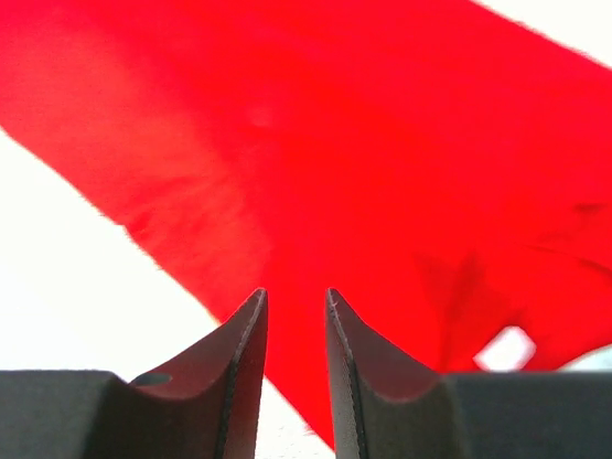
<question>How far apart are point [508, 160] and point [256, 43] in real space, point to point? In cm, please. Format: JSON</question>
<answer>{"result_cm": 17}</answer>
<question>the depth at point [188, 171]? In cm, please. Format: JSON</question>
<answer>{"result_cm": 30}</answer>
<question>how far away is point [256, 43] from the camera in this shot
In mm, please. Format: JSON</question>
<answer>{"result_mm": 283}</answer>
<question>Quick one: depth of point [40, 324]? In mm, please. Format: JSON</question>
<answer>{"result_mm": 350}</answer>
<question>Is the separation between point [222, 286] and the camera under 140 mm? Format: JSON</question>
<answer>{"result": false}</answer>
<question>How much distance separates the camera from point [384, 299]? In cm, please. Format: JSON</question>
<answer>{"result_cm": 25}</answer>
